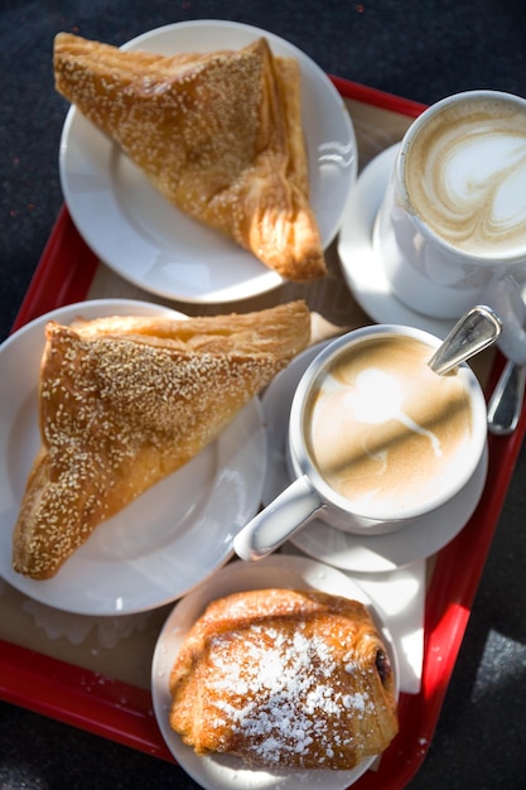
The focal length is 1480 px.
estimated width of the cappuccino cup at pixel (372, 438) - 9 cm
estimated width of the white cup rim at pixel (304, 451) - 9 cm
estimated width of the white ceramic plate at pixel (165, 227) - 16 cm
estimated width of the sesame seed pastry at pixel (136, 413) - 10 cm
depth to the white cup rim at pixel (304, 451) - 69 cm
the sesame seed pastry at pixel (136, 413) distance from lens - 75 cm
